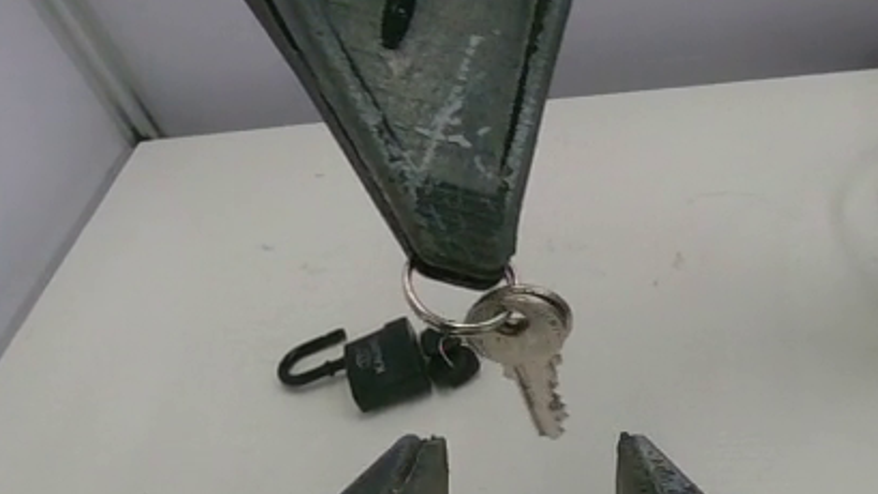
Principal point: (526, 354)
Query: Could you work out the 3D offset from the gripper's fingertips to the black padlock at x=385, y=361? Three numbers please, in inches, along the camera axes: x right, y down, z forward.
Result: [-3.6, -0.5, 15.5]
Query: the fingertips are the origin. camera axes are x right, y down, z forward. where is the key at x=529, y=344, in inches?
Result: [0.0, -0.8, -1.0]
